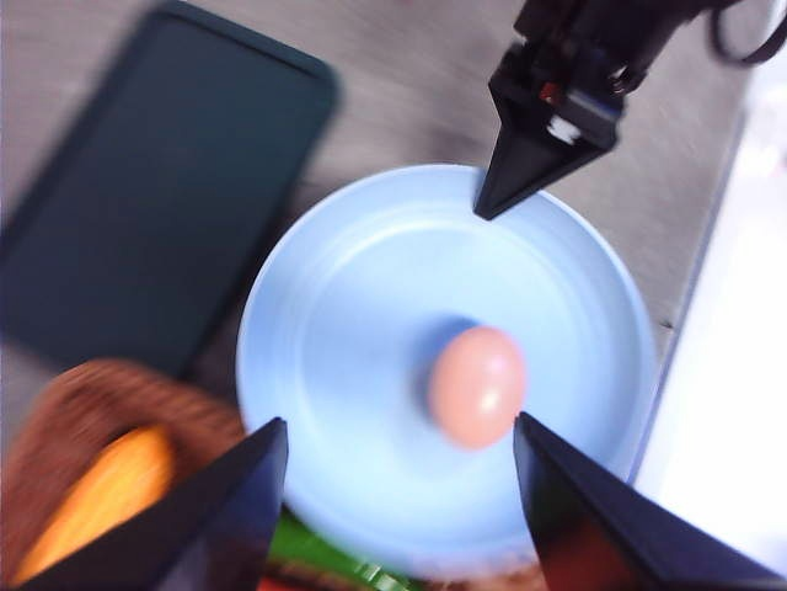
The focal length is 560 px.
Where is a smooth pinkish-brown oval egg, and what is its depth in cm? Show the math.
Location: (476, 384)
Edge pixels: (477, 326), (477, 447)
Span in the image = 447 - 326 = 121 px
True span ≈ 5.8 cm
Distance = focal length · true span / span in the image = 560 · 5.8 / 121 = 26.8 cm
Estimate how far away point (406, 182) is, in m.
0.29
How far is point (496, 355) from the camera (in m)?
0.27
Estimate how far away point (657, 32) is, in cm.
21.7
